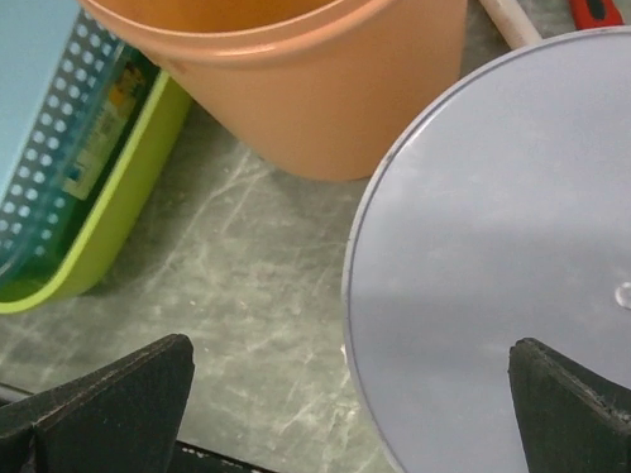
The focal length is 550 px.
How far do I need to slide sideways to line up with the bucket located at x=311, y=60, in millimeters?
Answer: The left/right gap between the gripper fingers and the bucket located at x=311, y=60 measures 25 mm left.
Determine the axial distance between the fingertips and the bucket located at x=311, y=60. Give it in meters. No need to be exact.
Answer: The remaining forward travel before the fingers are even with the bucket located at x=311, y=60 is 0.17 m.
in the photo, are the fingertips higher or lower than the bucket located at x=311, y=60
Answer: The fingertips are lower in the photo.
